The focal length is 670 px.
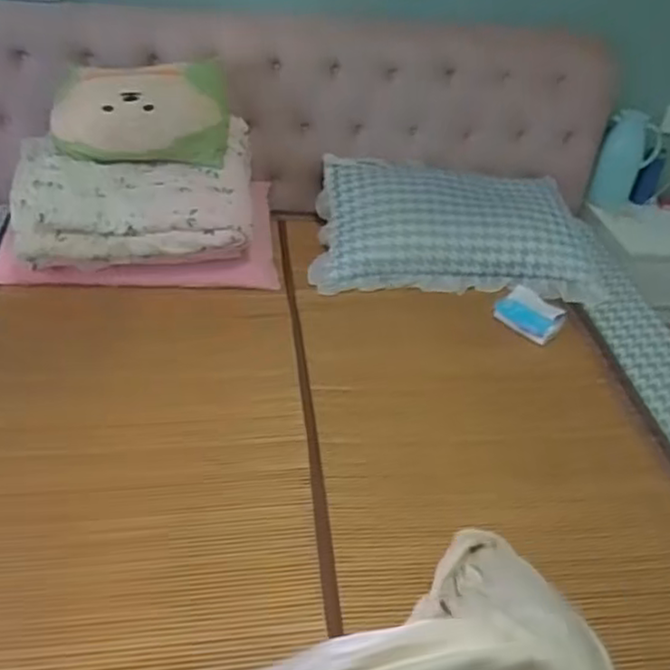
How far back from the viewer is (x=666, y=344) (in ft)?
5.685

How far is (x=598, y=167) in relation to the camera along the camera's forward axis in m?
2.274

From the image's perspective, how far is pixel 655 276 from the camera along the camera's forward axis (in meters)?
2.217

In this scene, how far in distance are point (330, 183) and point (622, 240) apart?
1.008m

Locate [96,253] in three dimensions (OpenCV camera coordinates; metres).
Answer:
(-0.560, -0.190, 1.585)

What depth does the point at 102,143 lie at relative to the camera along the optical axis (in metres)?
1.635

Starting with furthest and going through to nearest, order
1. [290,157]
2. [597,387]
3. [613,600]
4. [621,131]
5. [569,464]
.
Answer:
[621,131] → [290,157] → [597,387] → [569,464] → [613,600]

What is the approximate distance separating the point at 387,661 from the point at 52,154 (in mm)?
1523

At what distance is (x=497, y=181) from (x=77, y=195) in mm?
1161

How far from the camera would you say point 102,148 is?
163.8cm

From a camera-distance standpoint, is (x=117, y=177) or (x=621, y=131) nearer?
(x=117, y=177)

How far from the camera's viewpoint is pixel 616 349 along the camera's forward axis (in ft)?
5.627

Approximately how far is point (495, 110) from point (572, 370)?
2.883 feet

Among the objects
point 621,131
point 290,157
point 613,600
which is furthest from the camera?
point 621,131

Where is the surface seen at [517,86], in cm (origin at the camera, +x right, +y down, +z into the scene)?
(54.5, -74.3, 201.7)

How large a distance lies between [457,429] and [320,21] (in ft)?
3.758

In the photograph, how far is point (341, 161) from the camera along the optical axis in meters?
1.979

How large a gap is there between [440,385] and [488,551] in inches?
23.36

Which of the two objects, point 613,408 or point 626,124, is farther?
point 626,124

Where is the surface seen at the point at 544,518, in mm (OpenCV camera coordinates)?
(419, 367, 1350)

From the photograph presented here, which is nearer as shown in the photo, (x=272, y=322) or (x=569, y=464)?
(x=569, y=464)

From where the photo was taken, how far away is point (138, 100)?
5.239ft

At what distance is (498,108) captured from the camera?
204.4 cm
